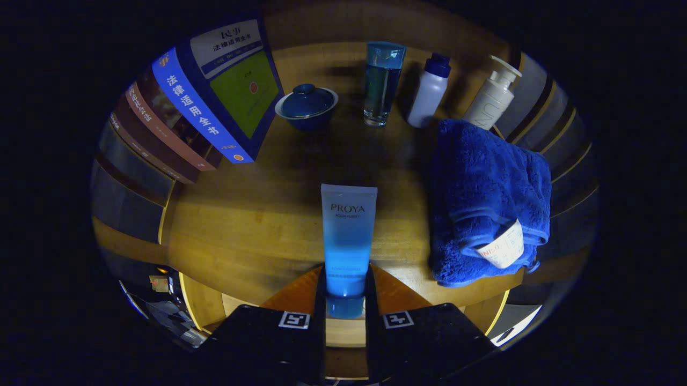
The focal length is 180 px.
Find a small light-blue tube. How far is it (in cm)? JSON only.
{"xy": [349, 201], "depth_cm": 10.9}
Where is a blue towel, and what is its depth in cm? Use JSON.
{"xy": [490, 183], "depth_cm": 9.6}
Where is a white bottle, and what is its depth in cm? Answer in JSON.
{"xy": [425, 91], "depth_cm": 13.8}
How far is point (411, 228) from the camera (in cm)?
15.9
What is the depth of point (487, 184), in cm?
9.6
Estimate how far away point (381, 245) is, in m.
0.154
